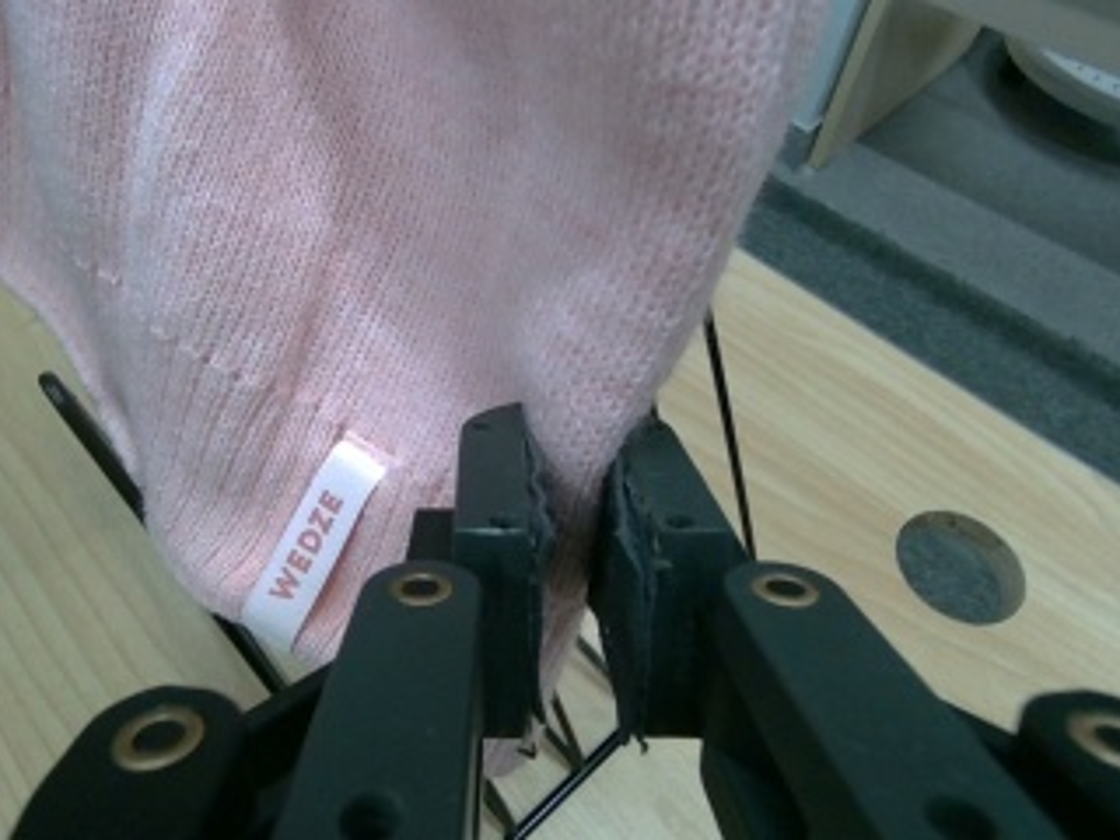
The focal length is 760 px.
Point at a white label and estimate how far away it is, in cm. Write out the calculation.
Position in the image: (309, 551)
Opposite edges: (288, 530), (337, 557)
Size in pixels = sqrt((337 - 288)^2 + (557 - 530)^2) = 56 px
Real size: about 1.1 cm
Depth = focal length * real size / size in pixels = 760 * 1.1 / 56 = 14.9 cm
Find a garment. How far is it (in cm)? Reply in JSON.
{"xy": [355, 218], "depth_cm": 12.1}
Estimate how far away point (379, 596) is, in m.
0.07
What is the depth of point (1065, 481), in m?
0.33
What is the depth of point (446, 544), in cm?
8.5
